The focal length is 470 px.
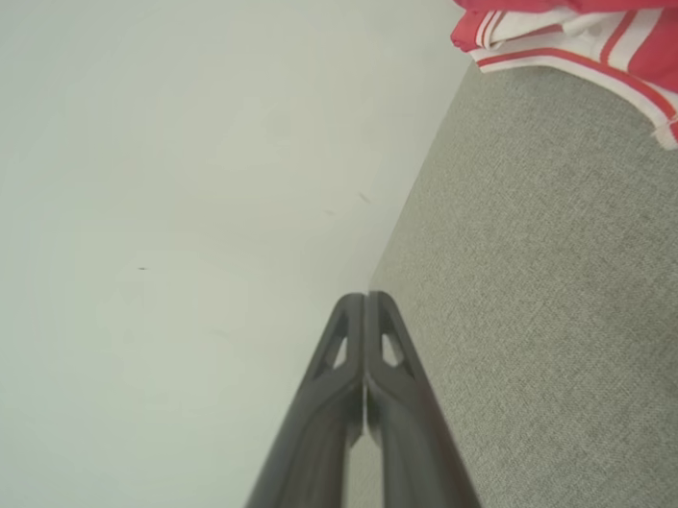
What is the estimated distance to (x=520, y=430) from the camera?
0.209 metres

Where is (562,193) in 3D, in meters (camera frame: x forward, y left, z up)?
(0.237, -0.115, 0.032)

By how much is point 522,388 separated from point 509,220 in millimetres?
108

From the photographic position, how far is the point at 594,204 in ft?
0.695

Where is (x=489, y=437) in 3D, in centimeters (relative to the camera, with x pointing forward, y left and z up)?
(22.7, -7.6, -9.3)

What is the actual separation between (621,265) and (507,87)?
0.676ft

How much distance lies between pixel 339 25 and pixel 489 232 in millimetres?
287

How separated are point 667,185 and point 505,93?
0.194 metres

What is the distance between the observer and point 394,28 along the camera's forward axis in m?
0.483

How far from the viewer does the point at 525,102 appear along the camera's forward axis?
31.0 cm

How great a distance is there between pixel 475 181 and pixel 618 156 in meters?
0.142

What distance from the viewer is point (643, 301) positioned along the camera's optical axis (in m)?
0.168

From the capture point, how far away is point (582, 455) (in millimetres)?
173

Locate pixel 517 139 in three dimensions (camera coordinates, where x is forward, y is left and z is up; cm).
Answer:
(30.2, -11.5, 7.4)

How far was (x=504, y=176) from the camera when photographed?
0.305 meters

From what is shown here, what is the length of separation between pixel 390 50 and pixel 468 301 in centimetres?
30.5

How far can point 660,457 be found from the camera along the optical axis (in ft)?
0.472

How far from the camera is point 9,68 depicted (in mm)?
448
